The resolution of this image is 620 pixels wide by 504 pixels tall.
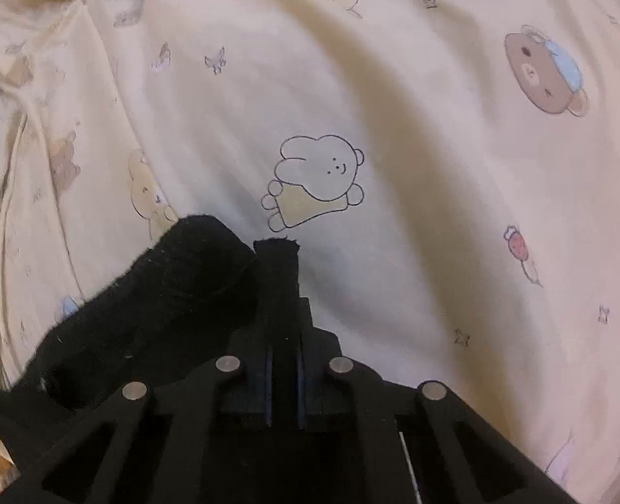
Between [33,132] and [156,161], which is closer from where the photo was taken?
[156,161]

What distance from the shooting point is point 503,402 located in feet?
0.323

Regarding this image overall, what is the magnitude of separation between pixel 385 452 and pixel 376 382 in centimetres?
2.5

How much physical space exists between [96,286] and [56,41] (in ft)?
1.317

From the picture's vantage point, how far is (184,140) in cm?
15.5

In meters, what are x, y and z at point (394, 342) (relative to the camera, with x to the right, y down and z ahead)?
(0.036, 0.038, 0.121)

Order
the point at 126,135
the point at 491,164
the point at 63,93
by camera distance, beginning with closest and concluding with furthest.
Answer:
1. the point at 491,164
2. the point at 126,135
3. the point at 63,93

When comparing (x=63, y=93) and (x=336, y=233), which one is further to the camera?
(x=63, y=93)

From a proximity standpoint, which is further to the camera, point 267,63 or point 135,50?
point 135,50

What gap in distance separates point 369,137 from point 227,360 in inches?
4.12

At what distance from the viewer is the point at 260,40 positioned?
0.467 feet

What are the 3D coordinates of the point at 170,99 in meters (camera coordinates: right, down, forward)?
(-0.088, -0.098, 0.162)

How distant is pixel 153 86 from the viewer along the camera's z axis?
16.9 cm

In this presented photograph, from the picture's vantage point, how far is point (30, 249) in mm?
199

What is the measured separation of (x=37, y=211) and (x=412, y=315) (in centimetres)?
31.9

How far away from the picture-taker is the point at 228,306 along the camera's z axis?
0.126 m

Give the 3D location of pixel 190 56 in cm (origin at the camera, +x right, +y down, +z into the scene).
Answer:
(-7.8, -13.1, 16.0)

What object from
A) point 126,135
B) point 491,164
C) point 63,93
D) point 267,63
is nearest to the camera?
point 491,164

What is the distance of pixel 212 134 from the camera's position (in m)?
0.149

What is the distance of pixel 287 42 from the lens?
0.449ft

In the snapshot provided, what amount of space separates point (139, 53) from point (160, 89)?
6.9 centimetres

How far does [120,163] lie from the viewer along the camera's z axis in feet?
0.567
